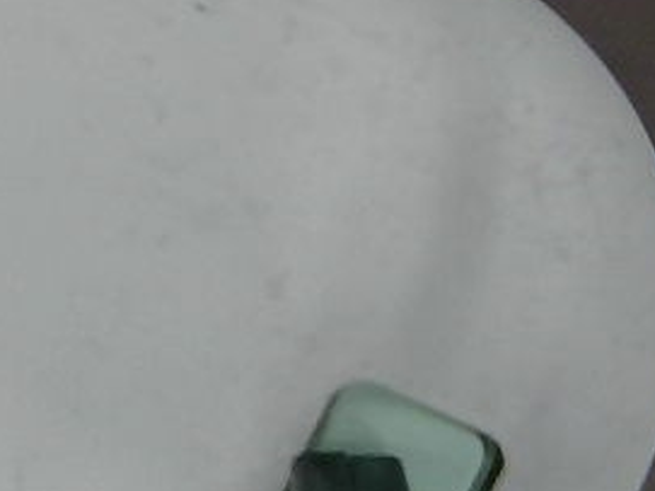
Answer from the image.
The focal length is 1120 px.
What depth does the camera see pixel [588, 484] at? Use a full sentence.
From the viewpoint of this photo, pixel [588, 484] is 6.4 inches away.
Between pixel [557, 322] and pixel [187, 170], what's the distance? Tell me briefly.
Straight-line distance, pixel [557, 322] to pixel [187, 170]: 2.1 inches.
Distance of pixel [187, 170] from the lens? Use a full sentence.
The distance from the camera to pixel [187, 170] comes out to 5.8 inches.
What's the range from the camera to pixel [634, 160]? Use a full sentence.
The distance between the lens and pixel [634, 160] is 6.2 inches.
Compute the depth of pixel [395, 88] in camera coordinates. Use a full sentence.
The distance from the camera to pixel [395, 88] comes out to 5.8 inches.
